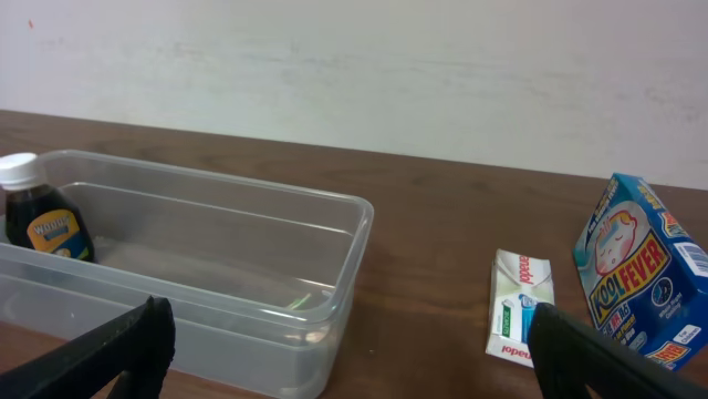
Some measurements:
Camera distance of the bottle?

About 11.8 inches

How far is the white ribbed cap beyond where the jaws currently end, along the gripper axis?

About 7.4 inches

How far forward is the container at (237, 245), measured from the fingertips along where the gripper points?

About 8.9 inches

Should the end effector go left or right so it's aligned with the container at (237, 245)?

Left

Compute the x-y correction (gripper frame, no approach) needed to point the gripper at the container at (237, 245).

Left by 4.4 inches; down by 4.6 inches

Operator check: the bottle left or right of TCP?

Left

